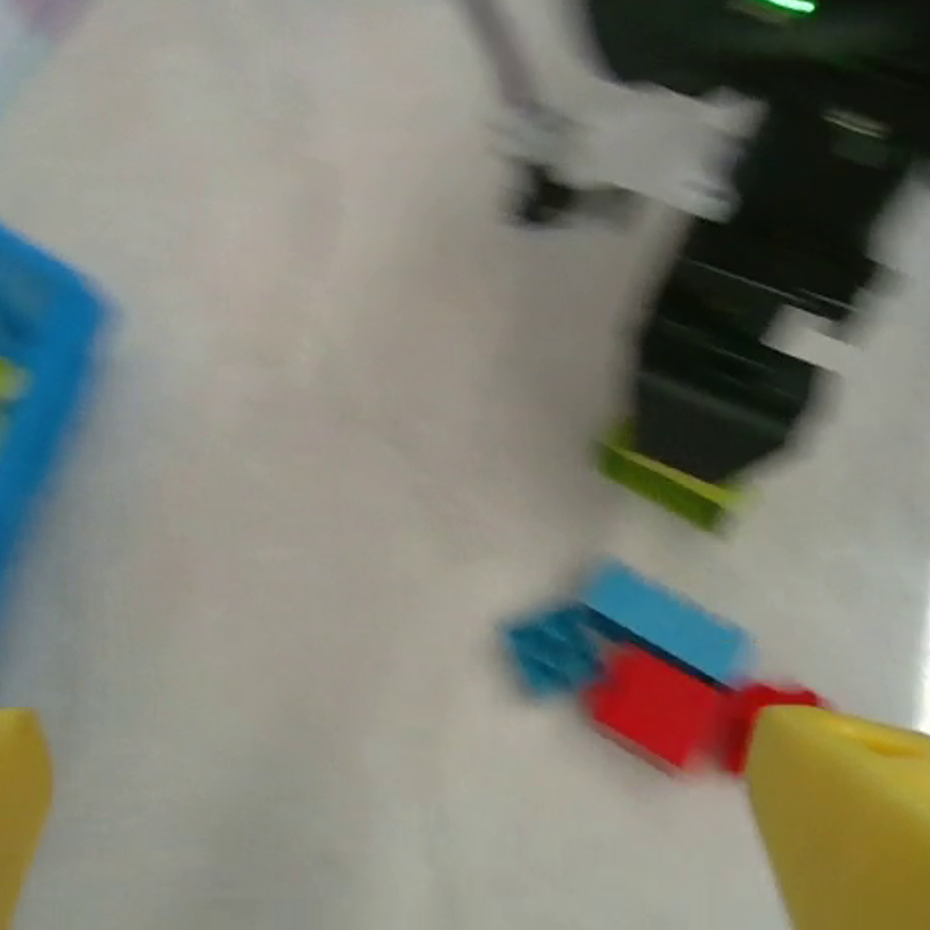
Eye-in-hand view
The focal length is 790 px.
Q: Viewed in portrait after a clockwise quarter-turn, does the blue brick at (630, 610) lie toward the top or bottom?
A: Bottom.
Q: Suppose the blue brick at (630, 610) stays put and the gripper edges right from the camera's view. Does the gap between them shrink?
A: Yes.
